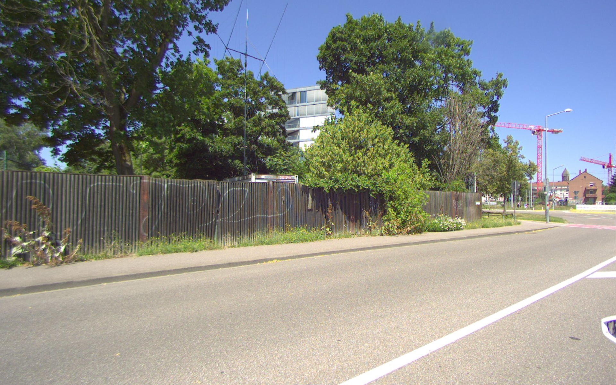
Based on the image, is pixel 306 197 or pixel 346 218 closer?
pixel 306 197

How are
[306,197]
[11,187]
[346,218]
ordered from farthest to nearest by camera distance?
[346,218] → [306,197] → [11,187]

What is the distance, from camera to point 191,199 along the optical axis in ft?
30.9

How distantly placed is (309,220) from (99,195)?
22.3ft

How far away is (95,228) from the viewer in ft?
26.4

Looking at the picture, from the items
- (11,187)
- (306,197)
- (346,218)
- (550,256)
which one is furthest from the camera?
(346,218)

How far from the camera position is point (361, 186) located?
1363 centimetres

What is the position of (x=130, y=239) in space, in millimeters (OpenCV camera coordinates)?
(-4850, 1166, 8519)

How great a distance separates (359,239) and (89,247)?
8183 millimetres

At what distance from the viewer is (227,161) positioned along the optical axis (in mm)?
29689

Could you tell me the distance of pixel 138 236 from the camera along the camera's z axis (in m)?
8.61

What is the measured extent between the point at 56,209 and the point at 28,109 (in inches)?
341

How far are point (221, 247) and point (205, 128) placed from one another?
78.4 feet

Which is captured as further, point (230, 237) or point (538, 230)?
point (538, 230)

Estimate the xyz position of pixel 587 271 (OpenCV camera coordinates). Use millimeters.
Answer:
(5884, 1569, 6713)

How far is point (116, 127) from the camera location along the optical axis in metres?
16.0

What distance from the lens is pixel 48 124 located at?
533 inches

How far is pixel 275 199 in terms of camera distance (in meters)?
11.2

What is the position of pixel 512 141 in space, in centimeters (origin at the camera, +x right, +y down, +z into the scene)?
(2331, -595, 3645)

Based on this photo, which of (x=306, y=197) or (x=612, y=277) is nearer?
(x=612, y=277)

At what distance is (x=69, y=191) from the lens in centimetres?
774

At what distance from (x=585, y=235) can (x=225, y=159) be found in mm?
24606

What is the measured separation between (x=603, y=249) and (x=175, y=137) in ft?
99.7
